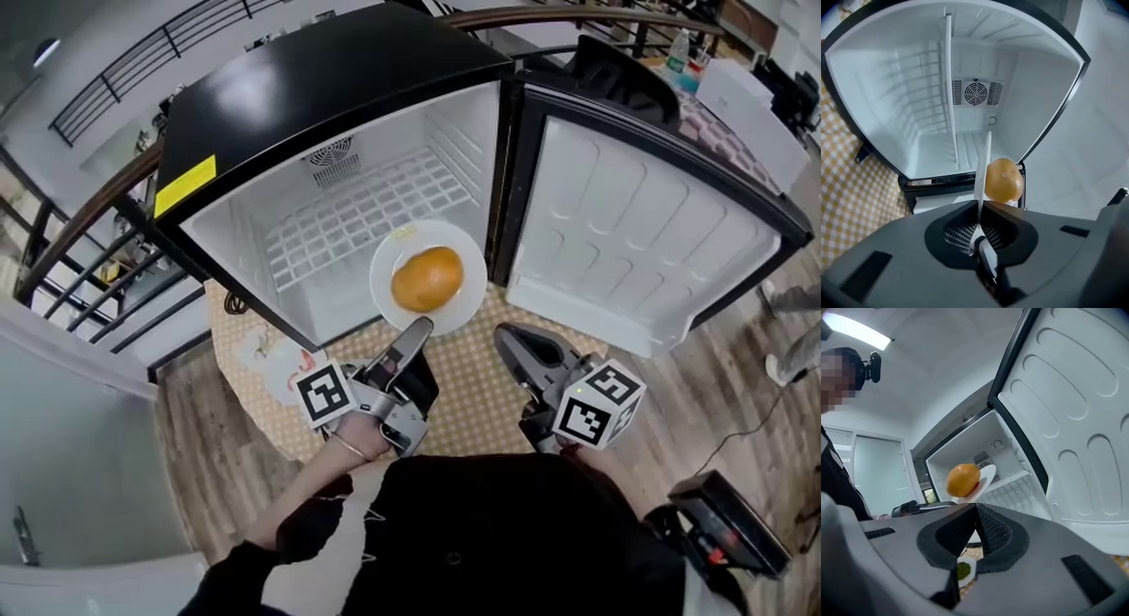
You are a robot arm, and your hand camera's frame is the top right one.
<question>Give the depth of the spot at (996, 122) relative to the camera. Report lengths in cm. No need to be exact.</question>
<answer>About 41 cm</answer>
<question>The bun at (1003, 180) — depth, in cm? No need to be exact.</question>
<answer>About 11 cm</answer>
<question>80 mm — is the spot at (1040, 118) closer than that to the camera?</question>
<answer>No</answer>
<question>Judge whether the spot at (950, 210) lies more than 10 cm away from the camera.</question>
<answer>No</answer>
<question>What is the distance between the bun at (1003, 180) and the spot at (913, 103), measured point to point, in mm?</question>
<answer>About 373 mm</answer>
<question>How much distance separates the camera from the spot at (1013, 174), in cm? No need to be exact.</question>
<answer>About 12 cm</answer>
